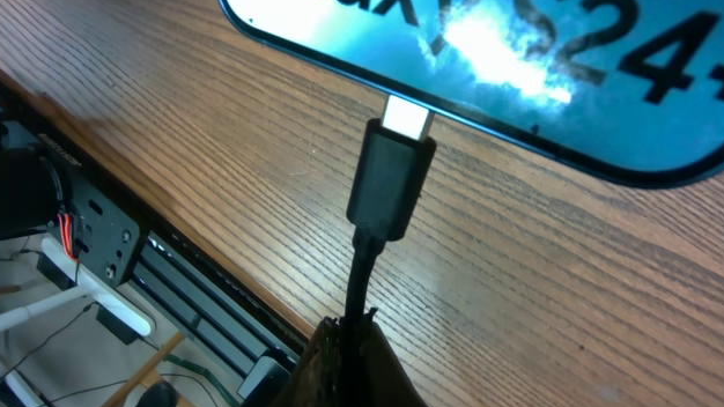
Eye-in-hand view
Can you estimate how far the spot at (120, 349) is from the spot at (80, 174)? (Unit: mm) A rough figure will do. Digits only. 1648
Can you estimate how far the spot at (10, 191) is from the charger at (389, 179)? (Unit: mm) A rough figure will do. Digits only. 302
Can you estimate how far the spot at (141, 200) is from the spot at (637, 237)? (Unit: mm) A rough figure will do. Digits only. 346
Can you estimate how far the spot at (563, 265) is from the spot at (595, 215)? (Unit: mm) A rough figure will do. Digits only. 33
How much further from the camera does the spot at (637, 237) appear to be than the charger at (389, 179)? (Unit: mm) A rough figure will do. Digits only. 124
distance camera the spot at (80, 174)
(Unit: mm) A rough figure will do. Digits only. 286
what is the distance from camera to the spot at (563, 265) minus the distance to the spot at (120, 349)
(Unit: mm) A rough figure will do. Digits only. -1354
